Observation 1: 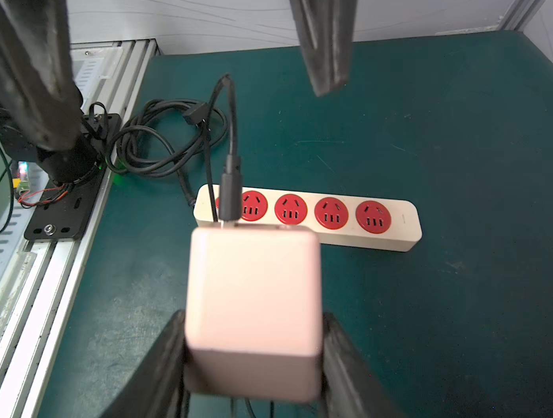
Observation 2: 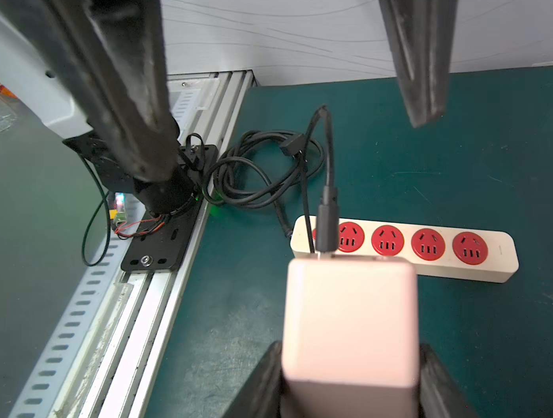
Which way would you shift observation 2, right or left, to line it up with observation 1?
left
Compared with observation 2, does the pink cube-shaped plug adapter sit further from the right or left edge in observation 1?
right
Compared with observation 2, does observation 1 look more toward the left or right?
right
